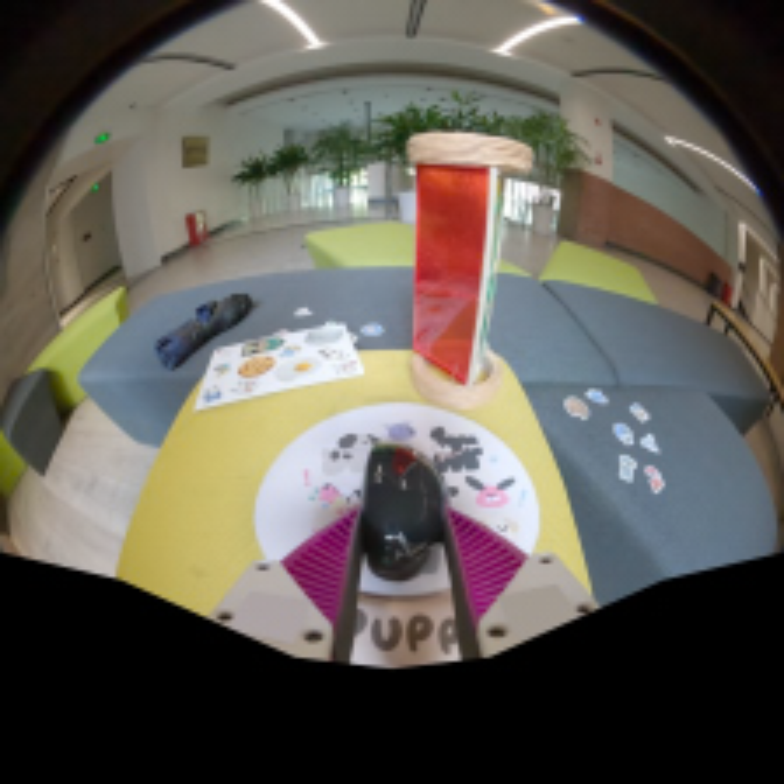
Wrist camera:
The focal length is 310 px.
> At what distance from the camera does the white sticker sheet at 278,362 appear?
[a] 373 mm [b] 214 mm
[a] 373 mm
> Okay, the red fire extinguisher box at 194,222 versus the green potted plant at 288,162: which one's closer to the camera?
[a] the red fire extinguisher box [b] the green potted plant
[a] the red fire extinguisher box
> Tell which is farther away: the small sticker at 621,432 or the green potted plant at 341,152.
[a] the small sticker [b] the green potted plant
[b] the green potted plant
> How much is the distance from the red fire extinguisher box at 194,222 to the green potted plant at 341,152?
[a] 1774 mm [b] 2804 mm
[b] 2804 mm
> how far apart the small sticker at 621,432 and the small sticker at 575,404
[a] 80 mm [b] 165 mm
[a] 80 mm
